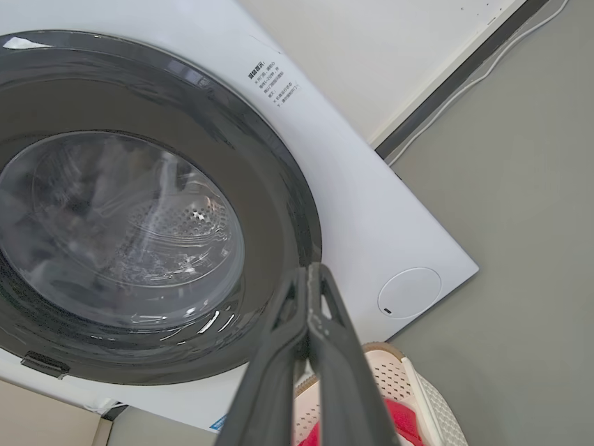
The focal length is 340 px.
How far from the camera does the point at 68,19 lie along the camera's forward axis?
29.5 centimetres

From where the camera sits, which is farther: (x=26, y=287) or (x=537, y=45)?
(x=537, y=45)

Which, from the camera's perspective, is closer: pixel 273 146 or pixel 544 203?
pixel 273 146

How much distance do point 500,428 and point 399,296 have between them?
211mm

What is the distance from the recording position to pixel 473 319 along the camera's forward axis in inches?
20.89

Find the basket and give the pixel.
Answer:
[409,381]

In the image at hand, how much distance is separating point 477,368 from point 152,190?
1.673 ft

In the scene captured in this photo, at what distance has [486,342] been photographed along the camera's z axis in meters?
0.498

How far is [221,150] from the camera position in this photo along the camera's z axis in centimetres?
34.9

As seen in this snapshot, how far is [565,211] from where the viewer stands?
507 mm

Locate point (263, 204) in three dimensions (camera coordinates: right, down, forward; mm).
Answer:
(-38, -20, 391)

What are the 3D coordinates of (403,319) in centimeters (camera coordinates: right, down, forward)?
(18.1, 16.5, 58.6)

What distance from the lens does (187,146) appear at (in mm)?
348

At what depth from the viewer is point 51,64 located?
29.0 cm

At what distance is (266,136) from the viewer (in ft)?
1.126

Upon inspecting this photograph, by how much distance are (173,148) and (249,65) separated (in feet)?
0.374

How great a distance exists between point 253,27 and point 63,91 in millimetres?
184
